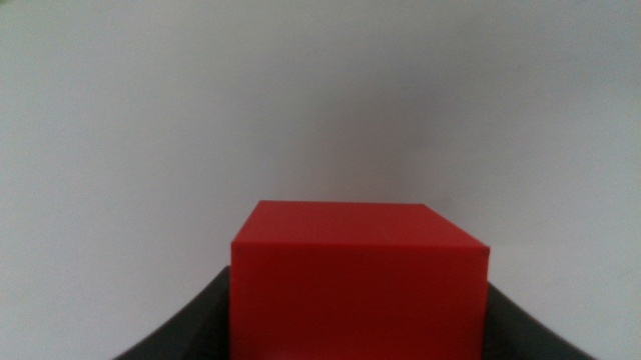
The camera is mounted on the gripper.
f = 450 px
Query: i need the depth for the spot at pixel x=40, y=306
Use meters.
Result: The depth is 0.179 m.
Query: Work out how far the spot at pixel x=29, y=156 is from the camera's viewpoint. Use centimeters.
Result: 17.1 cm from the camera.
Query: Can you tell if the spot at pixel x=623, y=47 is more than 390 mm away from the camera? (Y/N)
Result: N.
